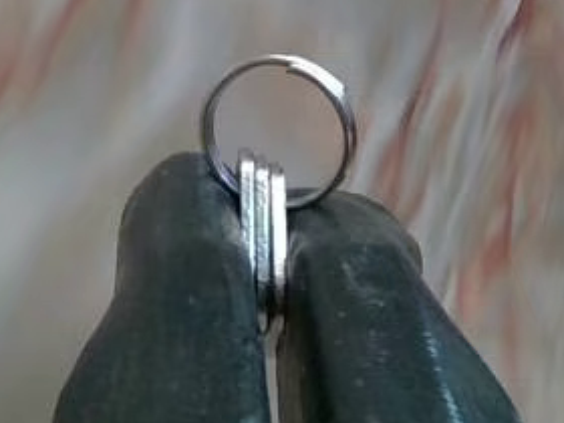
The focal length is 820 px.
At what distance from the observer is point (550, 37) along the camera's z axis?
17.07 inches

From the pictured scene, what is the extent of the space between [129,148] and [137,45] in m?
0.022

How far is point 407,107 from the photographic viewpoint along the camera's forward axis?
0.295 meters

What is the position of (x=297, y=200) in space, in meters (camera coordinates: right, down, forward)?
(0.001, -0.001, 0.090)

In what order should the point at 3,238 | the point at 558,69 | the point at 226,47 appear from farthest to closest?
the point at 558,69 > the point at 226,47 > the point at 3,238

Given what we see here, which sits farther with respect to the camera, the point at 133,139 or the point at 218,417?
the point at 133,139

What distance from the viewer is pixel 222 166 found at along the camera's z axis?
0.305 ft

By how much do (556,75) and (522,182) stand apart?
0.068 meters

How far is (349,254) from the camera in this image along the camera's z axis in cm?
7.5

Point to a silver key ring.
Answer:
(278, 131)

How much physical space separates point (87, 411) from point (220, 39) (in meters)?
0.145

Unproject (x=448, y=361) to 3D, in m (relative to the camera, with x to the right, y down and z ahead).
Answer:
(0.013, 0.012, 0.065)

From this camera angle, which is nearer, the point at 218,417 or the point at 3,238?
the point at 218,417

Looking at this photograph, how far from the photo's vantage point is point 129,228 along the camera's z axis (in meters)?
0.084

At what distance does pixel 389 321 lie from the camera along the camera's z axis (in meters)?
0.067

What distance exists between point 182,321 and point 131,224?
0.074 ft

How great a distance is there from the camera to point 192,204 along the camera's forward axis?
0.272 feet

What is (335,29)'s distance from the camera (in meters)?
0.240
